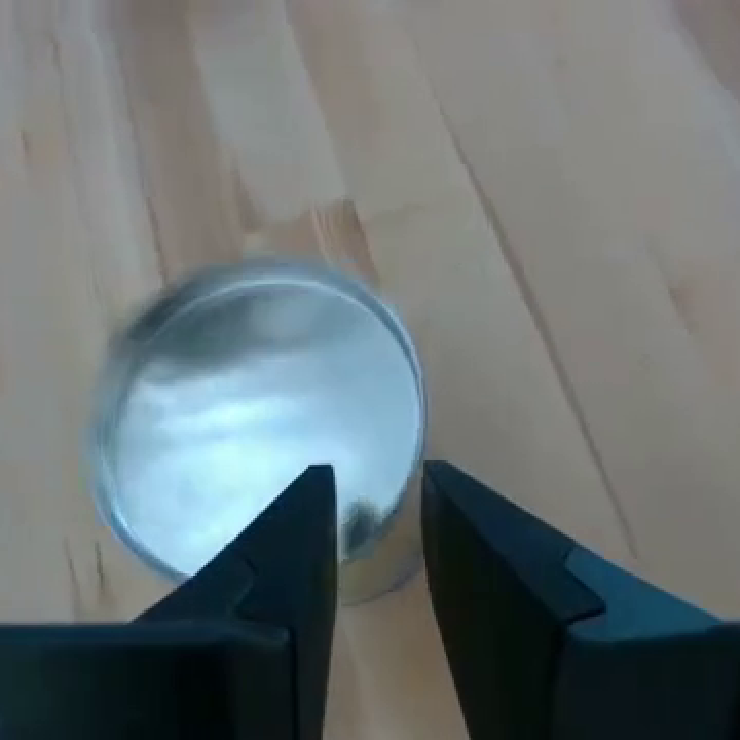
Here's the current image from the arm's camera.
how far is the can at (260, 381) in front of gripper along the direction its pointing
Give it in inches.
1.0 inches
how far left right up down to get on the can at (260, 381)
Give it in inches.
left 0.8 inches, up 0.4 inches
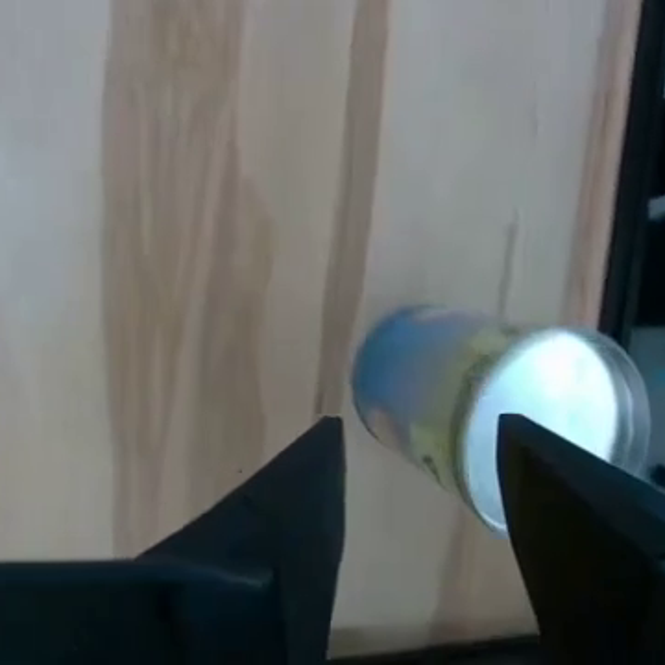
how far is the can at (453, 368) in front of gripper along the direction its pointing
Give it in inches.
3.1 inches
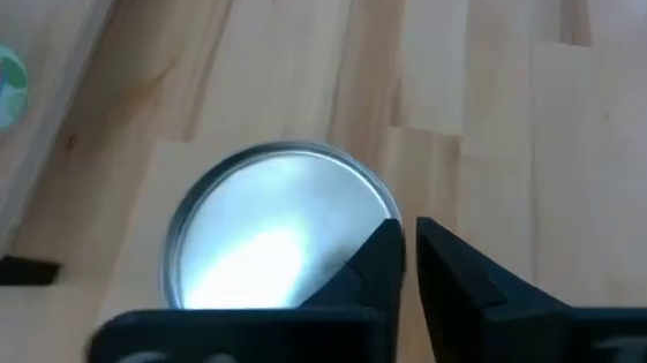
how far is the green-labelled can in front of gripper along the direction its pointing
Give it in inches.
2.7 inches
